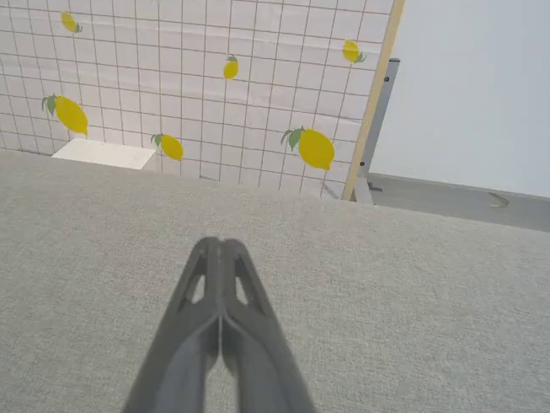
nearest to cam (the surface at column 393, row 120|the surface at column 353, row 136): The surface at column 353, row 136
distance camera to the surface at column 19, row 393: 210 mm
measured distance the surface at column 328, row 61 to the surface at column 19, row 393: 783 mm
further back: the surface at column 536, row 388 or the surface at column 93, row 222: The surface at column 93, row 222
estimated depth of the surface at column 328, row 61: 844 mm
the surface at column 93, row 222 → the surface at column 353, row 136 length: 675 mm
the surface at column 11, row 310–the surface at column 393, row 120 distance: 982 mm
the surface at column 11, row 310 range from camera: 254 mm
